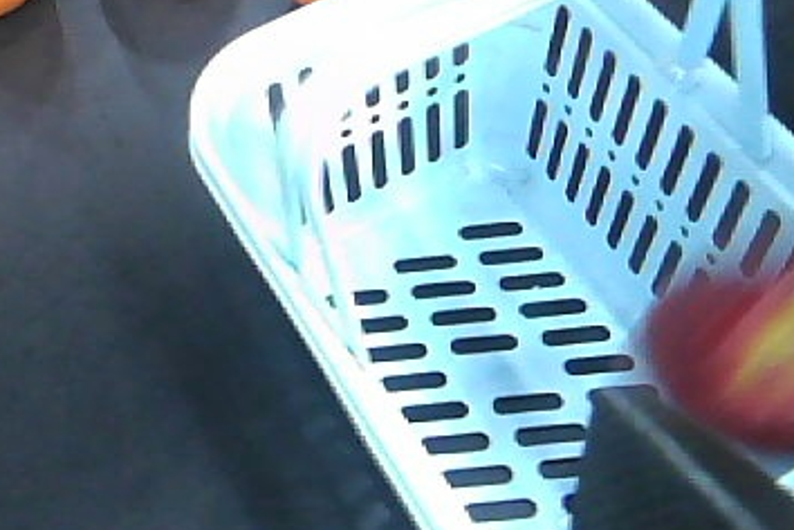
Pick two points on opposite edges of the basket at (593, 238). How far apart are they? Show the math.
Actual size ≈ 19.5 cm
Edges: (334, 387), (786, 129)
Size in the image = √((786 - 334)² + (387 - 129)²) = 520 px
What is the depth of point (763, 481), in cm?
9.8
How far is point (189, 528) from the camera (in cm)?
51.6
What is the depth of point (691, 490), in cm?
9.9
